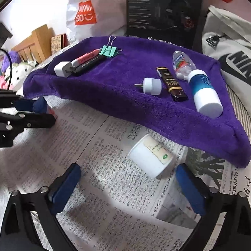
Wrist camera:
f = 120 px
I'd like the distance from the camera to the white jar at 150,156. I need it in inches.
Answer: Around 3.6 in.
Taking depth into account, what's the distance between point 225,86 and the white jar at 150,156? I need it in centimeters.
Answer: About 17.2 cm apart.
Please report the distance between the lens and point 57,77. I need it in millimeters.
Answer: 147 mm from the camera.
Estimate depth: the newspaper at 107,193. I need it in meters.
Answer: That's 0.099 m.
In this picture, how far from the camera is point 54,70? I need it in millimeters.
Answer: About 191 mm from the camera.
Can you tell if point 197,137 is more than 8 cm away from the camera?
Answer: Yes.
